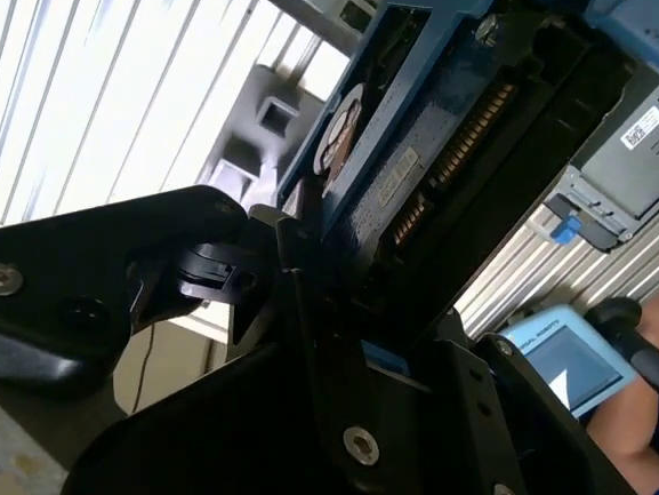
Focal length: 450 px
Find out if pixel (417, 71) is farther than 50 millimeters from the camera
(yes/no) yes
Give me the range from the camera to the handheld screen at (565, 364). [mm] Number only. 578
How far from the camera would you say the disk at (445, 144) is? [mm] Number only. 101
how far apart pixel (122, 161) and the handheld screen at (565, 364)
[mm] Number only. 573
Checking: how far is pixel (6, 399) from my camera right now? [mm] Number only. 60
